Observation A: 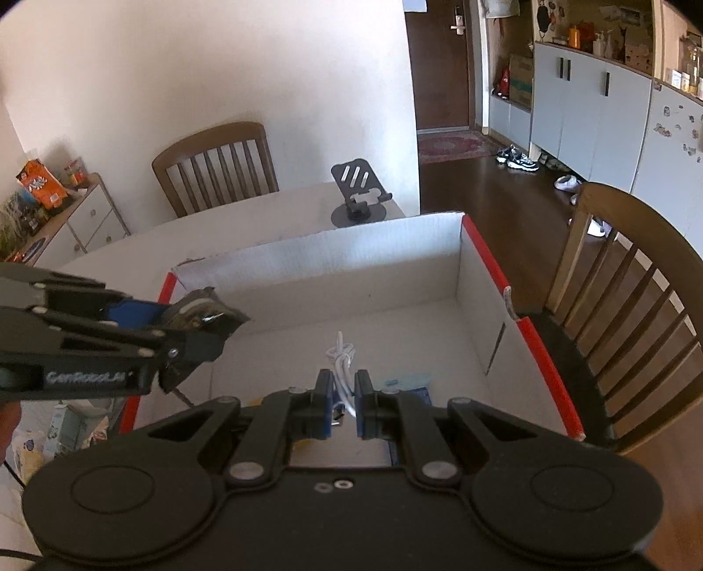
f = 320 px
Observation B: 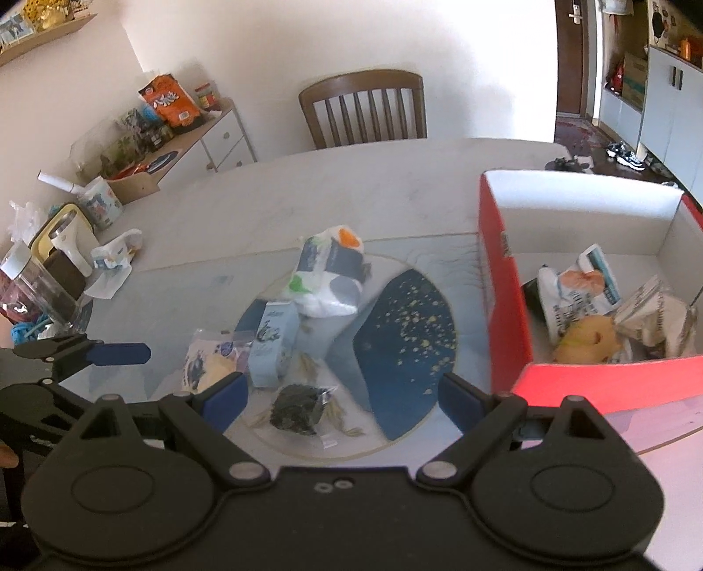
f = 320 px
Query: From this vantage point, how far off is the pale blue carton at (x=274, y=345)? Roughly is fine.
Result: 30 cm
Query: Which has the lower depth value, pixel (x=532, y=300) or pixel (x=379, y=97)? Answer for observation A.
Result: Pixel (x=379, y=97)
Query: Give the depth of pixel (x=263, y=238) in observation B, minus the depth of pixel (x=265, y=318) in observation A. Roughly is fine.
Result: 14 cm
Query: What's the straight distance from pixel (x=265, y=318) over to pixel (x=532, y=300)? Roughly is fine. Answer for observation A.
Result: 129 cm
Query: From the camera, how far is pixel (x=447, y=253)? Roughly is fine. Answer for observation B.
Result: 37 cm
